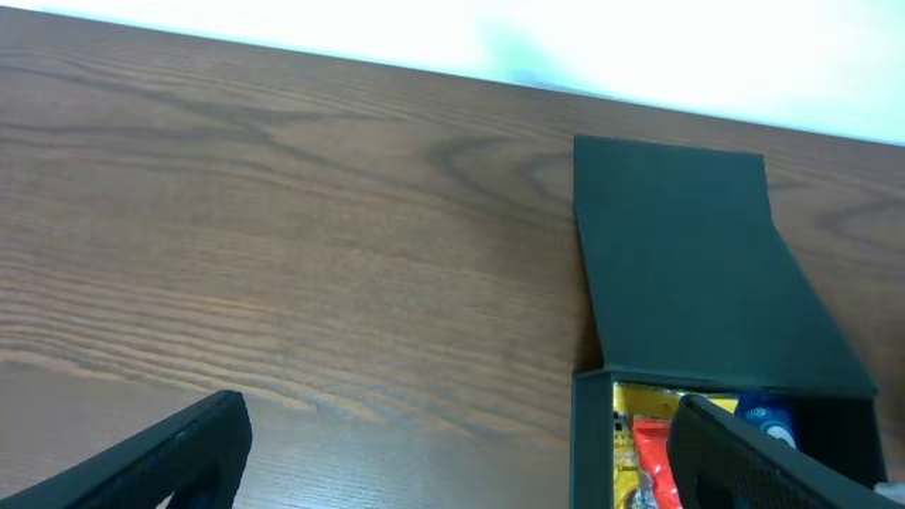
If the gripper were to line up with the lid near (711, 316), would it shift left or right?
Answer:
Right.
How far is the lid in front of your fingers, counting only the gripper's forward direction?
Answer:
Approximately 24 centimetres.
